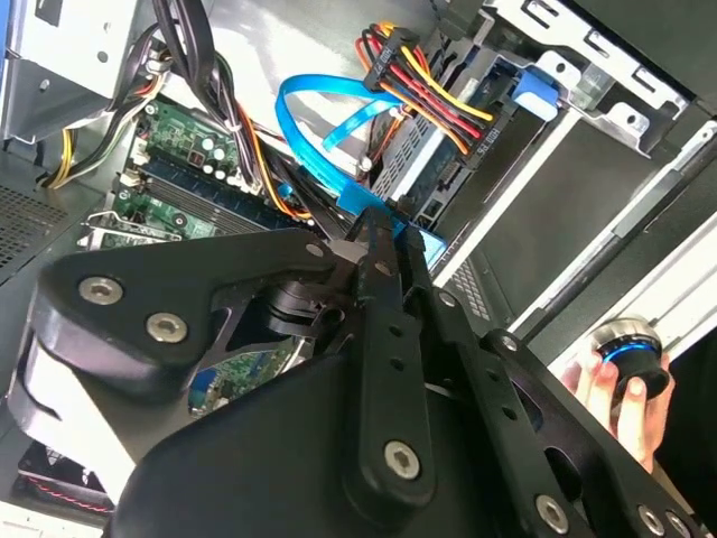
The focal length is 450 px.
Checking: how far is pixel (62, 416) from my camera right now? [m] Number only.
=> 0.068
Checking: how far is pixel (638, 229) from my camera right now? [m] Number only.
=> 0.177
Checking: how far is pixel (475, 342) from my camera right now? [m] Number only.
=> 0.111
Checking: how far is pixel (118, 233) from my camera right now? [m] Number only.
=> 0.330
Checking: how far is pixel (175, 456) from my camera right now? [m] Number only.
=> 0.056
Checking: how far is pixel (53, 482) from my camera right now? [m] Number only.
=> 0.295
